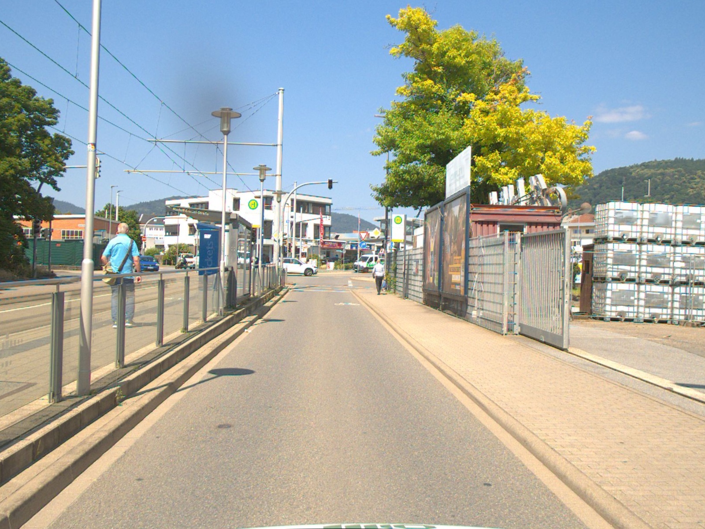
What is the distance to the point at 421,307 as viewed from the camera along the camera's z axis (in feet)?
77.4

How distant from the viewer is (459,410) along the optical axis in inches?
301

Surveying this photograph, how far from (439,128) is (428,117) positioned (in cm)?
165

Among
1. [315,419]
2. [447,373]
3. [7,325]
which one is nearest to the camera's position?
[315,419]

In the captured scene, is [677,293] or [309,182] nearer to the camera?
[677,293]

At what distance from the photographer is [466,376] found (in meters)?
9.49

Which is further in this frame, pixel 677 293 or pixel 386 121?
pixel 386 121

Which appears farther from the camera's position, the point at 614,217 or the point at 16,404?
the point at 614,217

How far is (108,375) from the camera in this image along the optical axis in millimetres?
7682

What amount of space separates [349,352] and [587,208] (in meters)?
12.4

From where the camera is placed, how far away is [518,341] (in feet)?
43.8

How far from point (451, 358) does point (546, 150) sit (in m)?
24.0

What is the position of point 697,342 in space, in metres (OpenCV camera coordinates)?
(6.98, 1.51, 14.49)

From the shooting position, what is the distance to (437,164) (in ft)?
109

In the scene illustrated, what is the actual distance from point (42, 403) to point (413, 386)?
451 cm

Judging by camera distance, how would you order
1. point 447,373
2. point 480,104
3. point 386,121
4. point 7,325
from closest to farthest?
1. point 447,373
2. point 7,325
3. point 480,104
4. point 386,121

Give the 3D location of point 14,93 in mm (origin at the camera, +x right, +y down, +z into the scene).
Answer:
(-17930, -8629, 37434)

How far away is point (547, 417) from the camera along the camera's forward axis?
696cm

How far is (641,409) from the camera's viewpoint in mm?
7333

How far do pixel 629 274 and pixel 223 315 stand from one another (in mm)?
12471

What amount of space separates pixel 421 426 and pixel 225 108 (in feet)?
35.8

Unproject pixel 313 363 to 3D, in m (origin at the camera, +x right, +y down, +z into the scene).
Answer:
(-0.60, 1.46, 11.05)

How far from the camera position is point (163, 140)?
125 ft
